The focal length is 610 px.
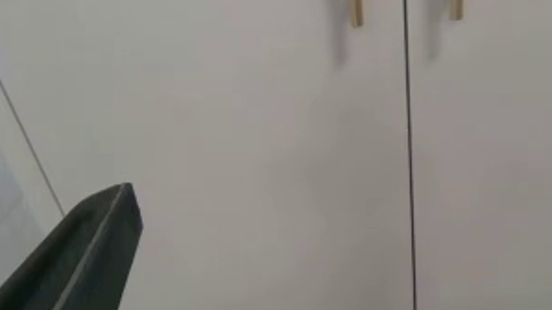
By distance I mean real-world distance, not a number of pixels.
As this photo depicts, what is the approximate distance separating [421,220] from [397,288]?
0.372ft

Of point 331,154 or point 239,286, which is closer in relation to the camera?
point 331,154

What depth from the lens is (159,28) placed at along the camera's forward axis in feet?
1.89

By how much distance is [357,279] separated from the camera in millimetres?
726

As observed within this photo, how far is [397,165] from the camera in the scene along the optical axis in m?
0.63

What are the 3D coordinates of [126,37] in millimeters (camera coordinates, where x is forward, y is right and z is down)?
(586, -137, -107)

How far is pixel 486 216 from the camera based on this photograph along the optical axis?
0.65 meters

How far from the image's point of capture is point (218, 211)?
2.257 feet

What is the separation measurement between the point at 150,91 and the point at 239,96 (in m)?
0.09

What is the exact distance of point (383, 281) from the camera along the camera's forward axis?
724 millimetres

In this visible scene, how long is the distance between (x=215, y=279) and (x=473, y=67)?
1.316 feet

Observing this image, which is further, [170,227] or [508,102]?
[170,227]

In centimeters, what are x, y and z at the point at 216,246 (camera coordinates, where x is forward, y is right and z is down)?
(71.7, -6.9, 11.0)

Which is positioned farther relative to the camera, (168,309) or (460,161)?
(168,309)

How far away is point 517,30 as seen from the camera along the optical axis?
0.53 meters

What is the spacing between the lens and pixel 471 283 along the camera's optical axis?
2.324 feet

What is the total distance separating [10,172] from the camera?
2.244ft

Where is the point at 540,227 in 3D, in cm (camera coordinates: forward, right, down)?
(64.5, 29.7, 8.1)

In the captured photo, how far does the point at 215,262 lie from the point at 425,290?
0.865 ft

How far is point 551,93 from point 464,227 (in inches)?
7.08

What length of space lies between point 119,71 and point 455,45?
32.0cm
